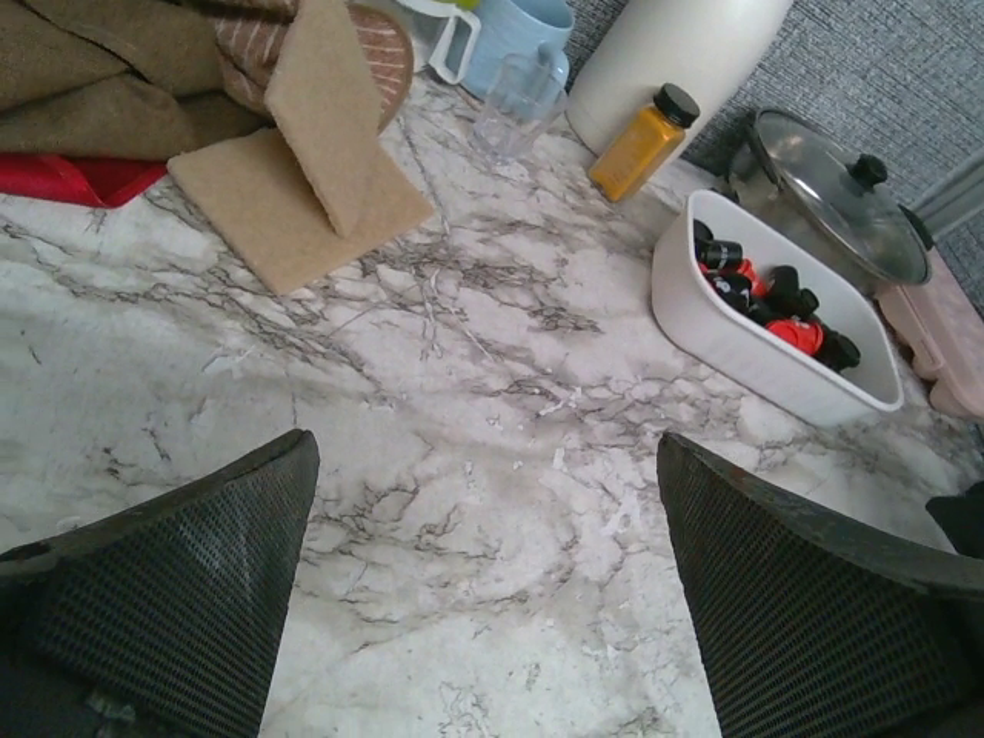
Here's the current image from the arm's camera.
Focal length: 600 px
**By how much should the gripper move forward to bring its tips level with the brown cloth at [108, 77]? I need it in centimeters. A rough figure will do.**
23 cm

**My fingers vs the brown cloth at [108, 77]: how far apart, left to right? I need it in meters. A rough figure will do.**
0.19 m left

